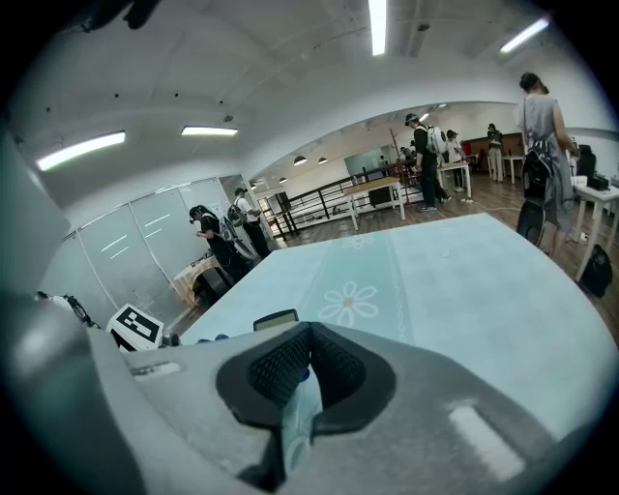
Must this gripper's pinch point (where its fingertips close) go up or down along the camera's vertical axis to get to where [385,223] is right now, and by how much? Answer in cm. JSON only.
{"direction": "up", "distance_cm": 53.3}

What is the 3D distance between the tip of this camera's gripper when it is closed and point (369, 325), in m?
0.245

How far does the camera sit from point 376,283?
38.7 centimetres

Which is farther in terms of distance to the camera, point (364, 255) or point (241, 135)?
point (241, 135)

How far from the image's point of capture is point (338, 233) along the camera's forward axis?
2934mm

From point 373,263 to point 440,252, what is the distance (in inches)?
8.87

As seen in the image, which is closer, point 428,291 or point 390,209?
point 428,291

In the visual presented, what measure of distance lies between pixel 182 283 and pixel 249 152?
381.9cm

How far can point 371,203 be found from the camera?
3716 mm

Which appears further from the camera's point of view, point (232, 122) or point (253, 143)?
point (253, 143)

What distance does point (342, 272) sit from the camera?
0.496 m

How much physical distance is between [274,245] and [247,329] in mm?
3604

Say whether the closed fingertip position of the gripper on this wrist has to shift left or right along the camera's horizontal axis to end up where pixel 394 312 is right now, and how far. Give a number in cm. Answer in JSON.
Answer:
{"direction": "right", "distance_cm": 18.8}

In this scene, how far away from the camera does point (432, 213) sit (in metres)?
2.213

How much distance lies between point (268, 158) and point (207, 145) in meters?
1.660

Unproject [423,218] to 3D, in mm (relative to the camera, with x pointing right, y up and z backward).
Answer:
(1960, 555, -2198)

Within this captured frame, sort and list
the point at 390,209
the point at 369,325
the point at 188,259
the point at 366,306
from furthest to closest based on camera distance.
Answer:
the point at 390,209
the point at 188,259
the point at 366,306
the point at 369,325

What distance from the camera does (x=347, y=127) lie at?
2.698m

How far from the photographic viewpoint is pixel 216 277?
269.7cm

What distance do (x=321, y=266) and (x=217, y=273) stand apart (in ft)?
9.917

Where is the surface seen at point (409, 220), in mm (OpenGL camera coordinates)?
(1723, 505, -2291)

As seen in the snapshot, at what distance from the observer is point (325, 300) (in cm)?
40.0

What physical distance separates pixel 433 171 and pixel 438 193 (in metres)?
0.696

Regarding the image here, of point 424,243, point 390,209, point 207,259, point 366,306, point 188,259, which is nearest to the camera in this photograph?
point 366,306

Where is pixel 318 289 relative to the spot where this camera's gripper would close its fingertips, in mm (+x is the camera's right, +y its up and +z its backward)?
(26, -76, -349)

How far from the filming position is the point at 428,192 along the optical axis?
2.173 metres

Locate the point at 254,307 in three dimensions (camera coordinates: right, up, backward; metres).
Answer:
(-0.201, -0.205, -0.467)
